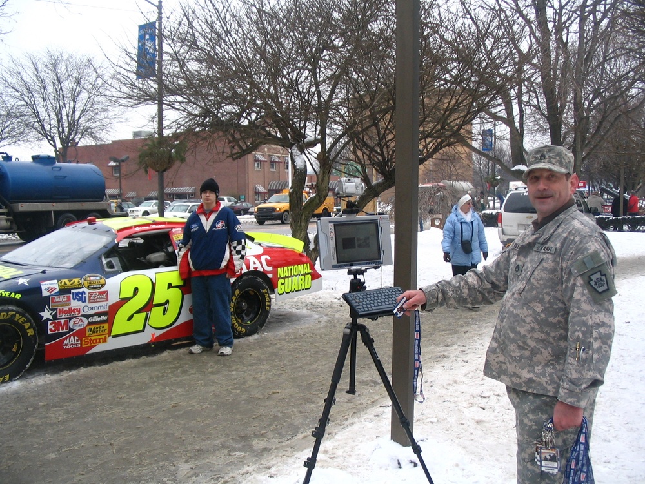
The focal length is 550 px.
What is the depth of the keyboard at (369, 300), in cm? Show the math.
Edges: (344, 300), (403, 291)
Physical span ≈ 33.2 cm
Apparent span = sqrt((403 - 344)^2 + (300 - 291)^2) = 60 px
Depth = focal length * physical span / apparent span = 550 * 33.2 / 60 = 304.3 cm
